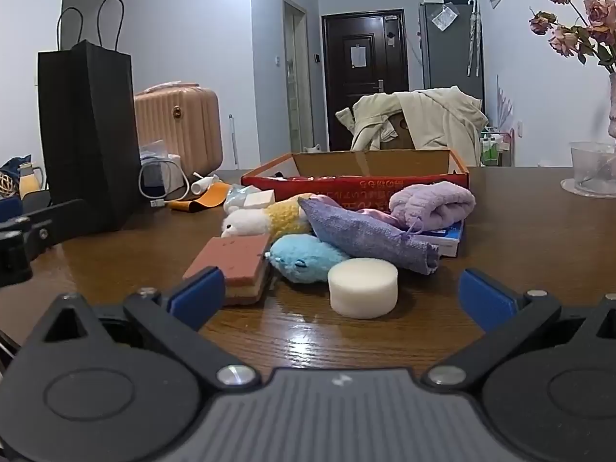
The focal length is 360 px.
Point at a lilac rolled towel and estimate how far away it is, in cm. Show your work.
Pixel: (432, 206)
Opposite edges: (430, 184), (435, 230)
Size in pixels = √((435 - 430)² + (230 - 184)²) = 46 px
Real size ≈ 5.2 cm
Distance = focal length · real size / size in pixels = 360 · 5.2 / 46 = 40.7 cm
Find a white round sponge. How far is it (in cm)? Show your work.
Pixel: (364, 287)
Opposite edges: (329, 288), (398, 288)
Size in pixels = 398 - 329 = 69 px
Real size ≈ 5.7 cm
Distance = focal length · real size / size in pixels = 360 · 5.7 / 69 = 29.7 cm
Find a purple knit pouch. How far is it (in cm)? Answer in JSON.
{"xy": [367, 238], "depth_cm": 32.1}
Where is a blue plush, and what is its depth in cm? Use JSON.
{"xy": [306, 258], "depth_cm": 32.8}
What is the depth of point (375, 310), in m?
0.281
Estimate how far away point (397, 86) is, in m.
4.825
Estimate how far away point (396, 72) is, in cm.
478.3
